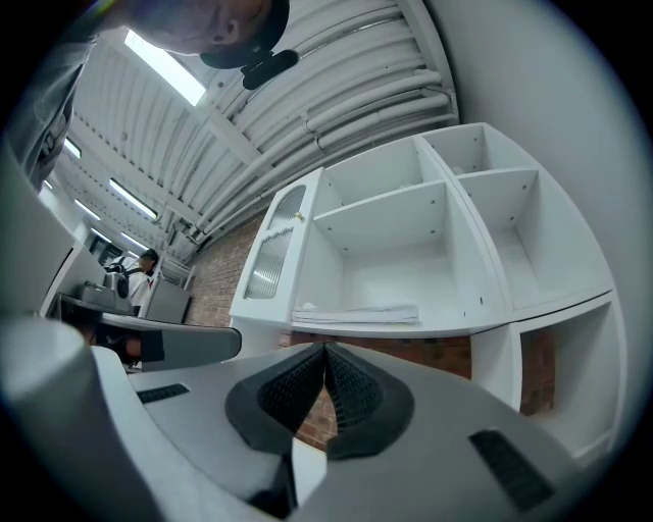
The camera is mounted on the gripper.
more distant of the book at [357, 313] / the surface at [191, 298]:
the surface at [191, 298]
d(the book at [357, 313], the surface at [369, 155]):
60.3 centimeters
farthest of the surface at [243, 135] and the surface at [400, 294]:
the surface at [243, 135]
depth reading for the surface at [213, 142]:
124.4 centimeters
